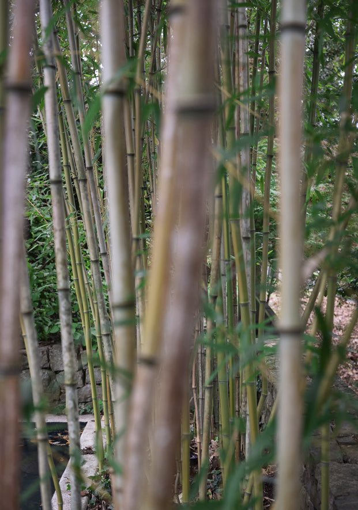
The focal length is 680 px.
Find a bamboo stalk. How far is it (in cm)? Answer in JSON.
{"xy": [86, 221], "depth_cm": 350.9}
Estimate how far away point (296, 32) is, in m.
2.394
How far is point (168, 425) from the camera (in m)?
2.348
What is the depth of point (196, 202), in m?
2.328
